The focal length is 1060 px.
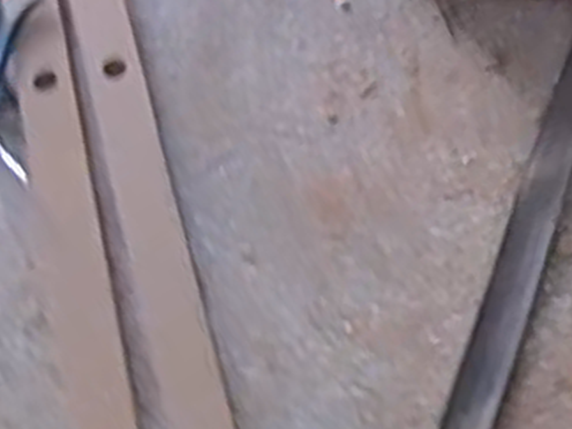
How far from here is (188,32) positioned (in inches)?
42.72

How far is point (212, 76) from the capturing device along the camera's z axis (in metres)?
1.07

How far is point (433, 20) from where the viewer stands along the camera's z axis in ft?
3.52

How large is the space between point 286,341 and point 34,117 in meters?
0.32

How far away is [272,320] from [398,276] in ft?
0.40

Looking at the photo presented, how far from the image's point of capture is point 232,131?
104.8cm

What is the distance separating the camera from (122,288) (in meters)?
1.00

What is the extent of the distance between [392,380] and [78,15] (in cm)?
47.7

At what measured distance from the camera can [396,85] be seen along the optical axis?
105.0 centimetres

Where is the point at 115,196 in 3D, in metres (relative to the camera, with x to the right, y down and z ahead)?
(-0.157, -0.018, 1.020)

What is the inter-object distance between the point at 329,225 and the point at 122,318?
20.4 cm

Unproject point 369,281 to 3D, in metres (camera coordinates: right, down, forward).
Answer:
(0.079, 0.061, 0.988)

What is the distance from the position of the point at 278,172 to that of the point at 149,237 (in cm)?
13.5

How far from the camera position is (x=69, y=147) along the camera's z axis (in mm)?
1032

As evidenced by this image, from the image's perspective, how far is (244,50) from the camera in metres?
1.08

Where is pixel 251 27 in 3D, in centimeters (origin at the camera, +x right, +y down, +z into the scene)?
(-3.5, -19.2, 108.6)

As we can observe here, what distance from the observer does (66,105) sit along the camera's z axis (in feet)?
3.44
